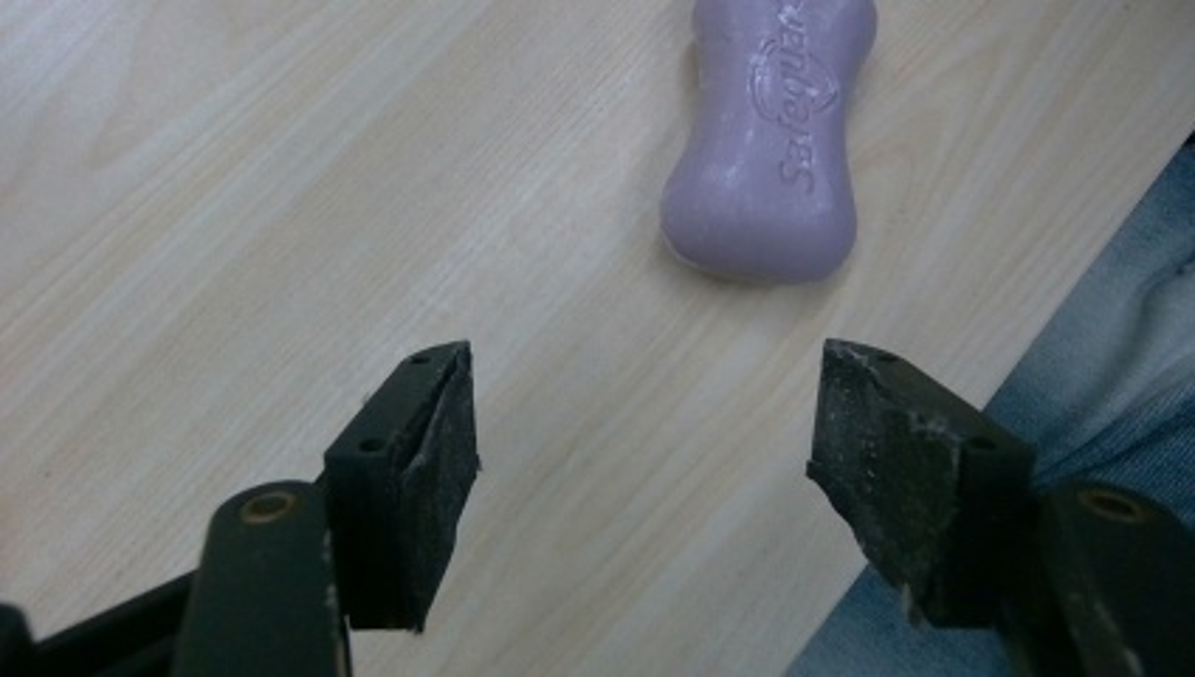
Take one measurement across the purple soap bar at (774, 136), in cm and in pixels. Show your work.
Actual span ≈ 3.8 cm
Edge pixels: (693, 128), (845, 144)
Span in the image = √((845 − 693)² + (144 − 128)²) = 153 px
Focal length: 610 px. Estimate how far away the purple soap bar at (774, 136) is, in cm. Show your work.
Depth = focal length × actual span / span in the image = 610 × 3.8 / 153 = 15.2 cm
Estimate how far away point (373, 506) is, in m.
0.068
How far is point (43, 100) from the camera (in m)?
0.183
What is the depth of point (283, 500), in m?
0.068
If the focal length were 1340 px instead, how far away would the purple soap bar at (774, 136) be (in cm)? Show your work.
Depth = focal length × actual span / span in the image = 1340 × 3.8 / 153 = 33.3 cm
